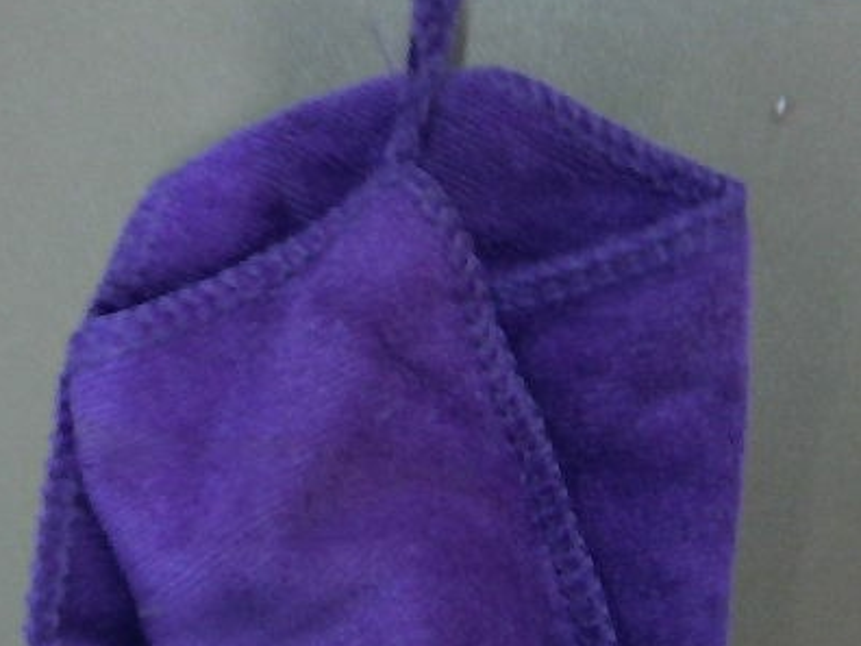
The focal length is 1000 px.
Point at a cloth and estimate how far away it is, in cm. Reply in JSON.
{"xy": [377, 603], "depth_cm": 14.2}
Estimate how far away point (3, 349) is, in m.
0.174
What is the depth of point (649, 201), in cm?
16.0
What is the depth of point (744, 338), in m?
0.156
